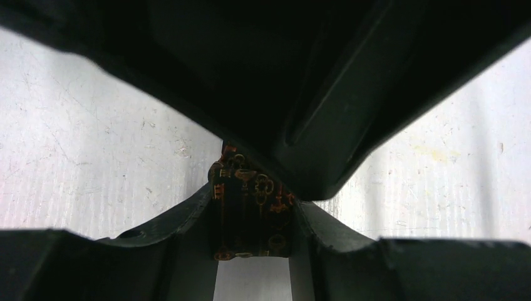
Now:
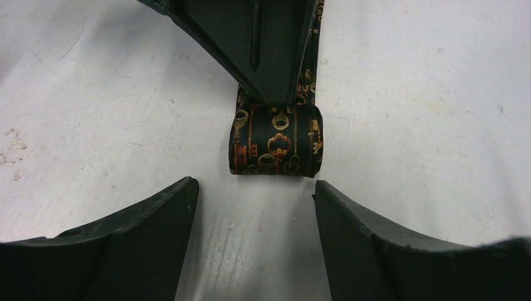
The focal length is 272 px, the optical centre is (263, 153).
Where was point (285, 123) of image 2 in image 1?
moved
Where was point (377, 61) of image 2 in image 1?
hidden
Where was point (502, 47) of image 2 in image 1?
[510, 61]
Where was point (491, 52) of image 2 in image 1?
[499, 71]
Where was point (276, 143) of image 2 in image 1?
moved
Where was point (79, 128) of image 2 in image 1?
hidden
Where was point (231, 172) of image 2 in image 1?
moved
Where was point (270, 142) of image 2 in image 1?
moved
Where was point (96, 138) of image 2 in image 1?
hidden
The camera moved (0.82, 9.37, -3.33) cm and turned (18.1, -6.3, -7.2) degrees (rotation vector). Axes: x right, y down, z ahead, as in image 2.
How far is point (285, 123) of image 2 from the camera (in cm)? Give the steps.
In image 1: it moved, so can't triangulate
Depth ~ 13.3 cm
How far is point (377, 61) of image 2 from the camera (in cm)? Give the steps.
In image 1: hidden, so can't triangulate
Depth ~ 19.1 cm
